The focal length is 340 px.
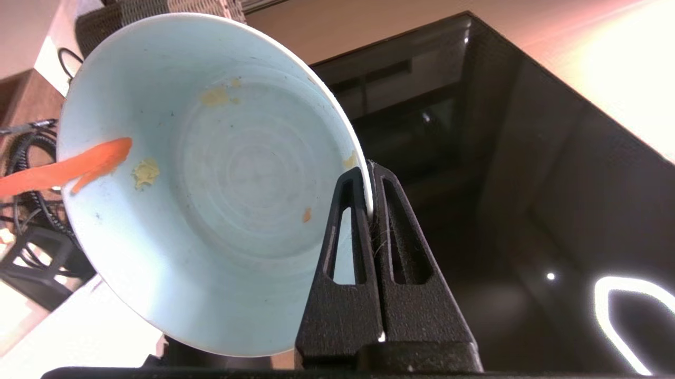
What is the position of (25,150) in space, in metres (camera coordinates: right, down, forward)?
(-0.522, -0.071, 0.568)

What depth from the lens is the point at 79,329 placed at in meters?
0.484

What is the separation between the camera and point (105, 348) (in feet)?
1.737

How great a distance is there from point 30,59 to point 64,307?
0.574 metres

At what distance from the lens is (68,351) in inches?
18.02

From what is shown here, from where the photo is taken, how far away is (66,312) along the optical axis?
0.470 meters

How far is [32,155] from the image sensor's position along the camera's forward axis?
0.585 m

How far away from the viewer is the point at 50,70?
0.759 meters

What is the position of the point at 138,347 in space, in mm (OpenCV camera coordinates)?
(-365, 284, 621)

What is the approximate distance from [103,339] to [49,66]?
2.051 feet

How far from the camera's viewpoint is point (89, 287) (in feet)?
1.744

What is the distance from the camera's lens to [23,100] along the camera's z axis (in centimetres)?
65.3

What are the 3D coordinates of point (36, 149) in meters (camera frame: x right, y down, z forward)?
(-0.526, -0.075, 0.592)

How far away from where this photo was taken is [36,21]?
81.1 centimetres
